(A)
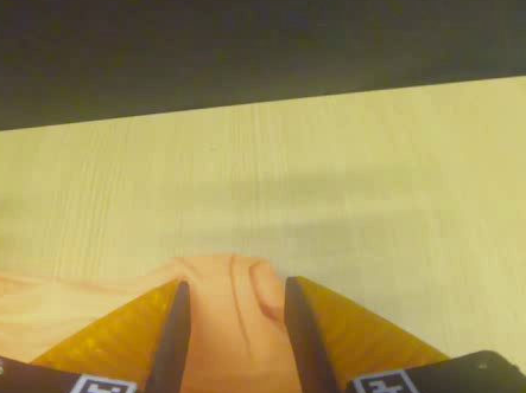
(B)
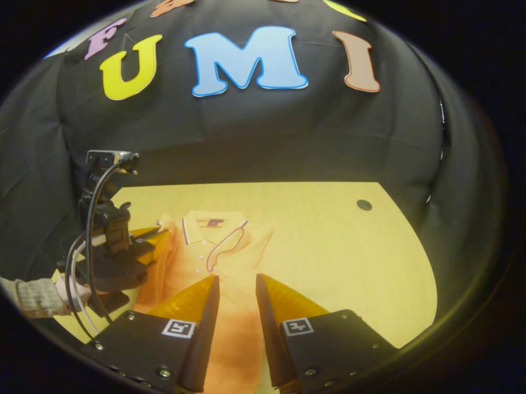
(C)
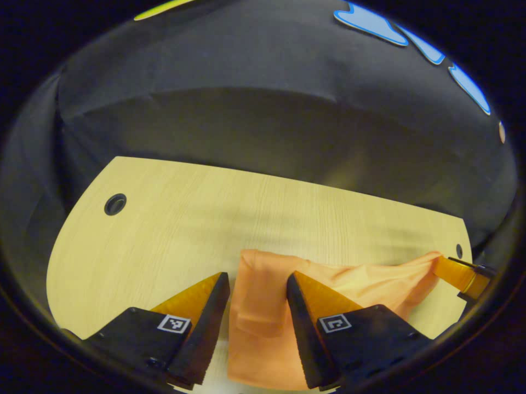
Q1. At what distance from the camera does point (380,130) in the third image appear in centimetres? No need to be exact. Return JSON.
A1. {"result_cm": 20}

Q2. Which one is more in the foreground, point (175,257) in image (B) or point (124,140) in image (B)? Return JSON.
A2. {"result": "point (175,257) in image (B)"}

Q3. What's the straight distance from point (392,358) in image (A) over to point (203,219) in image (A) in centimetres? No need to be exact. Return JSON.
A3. {"result_cm": 21}

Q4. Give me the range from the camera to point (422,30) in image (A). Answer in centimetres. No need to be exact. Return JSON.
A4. {"result_cm": 28}

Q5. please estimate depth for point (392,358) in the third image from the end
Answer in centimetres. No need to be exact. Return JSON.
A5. {"result_cm": 10}

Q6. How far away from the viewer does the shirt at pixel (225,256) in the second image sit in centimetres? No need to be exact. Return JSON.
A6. {"result_cm": 35}

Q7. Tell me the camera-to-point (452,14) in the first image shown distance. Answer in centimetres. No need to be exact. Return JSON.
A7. {"result_cm": 26}

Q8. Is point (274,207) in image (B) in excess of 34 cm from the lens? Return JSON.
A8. {"result": true}

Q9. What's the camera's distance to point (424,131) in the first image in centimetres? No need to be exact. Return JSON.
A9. {"result_cm": 32}

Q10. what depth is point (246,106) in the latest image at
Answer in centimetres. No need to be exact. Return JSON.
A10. {"result_cm": 21}

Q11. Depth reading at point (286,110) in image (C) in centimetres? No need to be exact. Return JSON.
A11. {"result_cm": 21}

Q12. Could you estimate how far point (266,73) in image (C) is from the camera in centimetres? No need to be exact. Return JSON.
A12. {"result_cm": 17}

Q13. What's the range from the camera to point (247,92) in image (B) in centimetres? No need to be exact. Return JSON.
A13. {"result_cm": 44}

